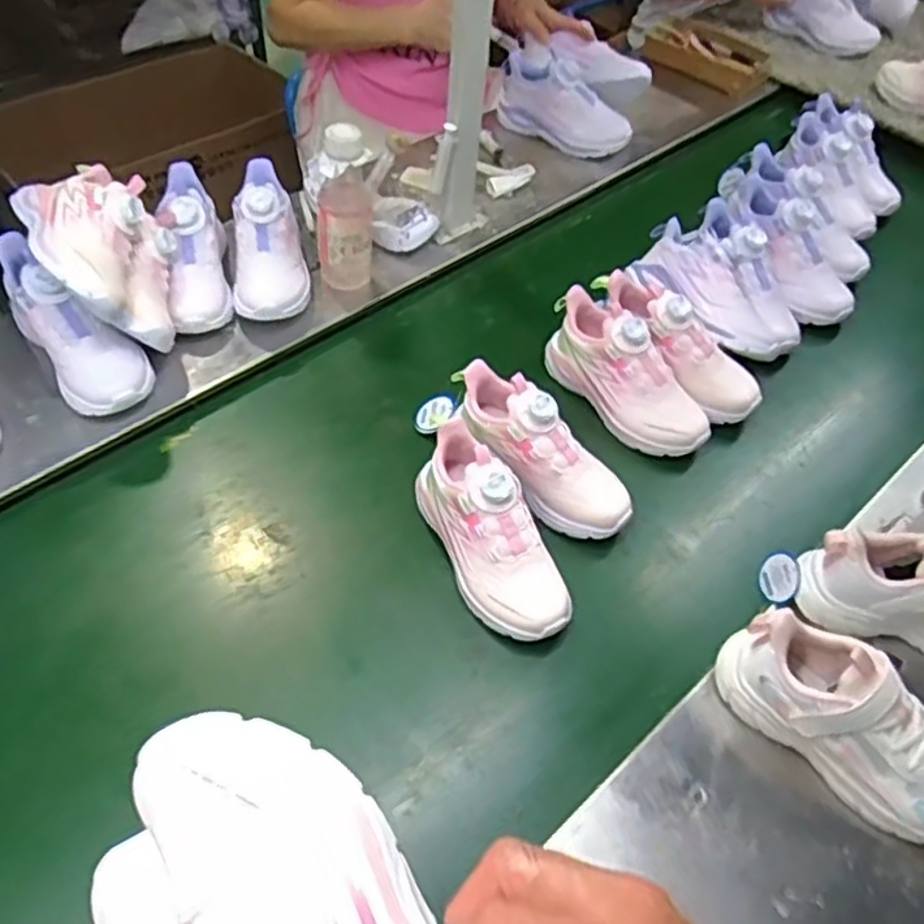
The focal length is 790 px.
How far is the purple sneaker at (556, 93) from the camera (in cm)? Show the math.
Opposite edges: (504, 79), (633, 132)
Real span parallel to the image plane ≈ 20.9 cm
Apparent span = √((633 - 504)² + (132 - 79)²) = 139 px
Depth = focal length · real span / apparent span = 790 · 20.9 / 139 = 118.8 cm
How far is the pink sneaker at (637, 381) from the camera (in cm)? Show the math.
Opposite edges: (564, 297), (710, 435)
Real span parallel to the image plane ≈ 22.3 cm
Apparent span = √((710 - 564)² + (435 - 297)²) = 201 px
Depth = focal length · real span / apparent span = 790 · 22.3 / 201 = 87.6 cm
